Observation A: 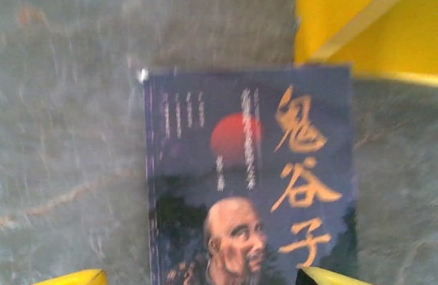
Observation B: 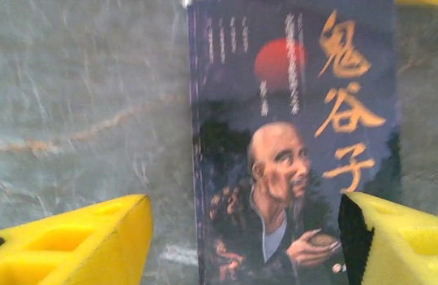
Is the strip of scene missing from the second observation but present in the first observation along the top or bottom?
top
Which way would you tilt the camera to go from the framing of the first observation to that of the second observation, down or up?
down
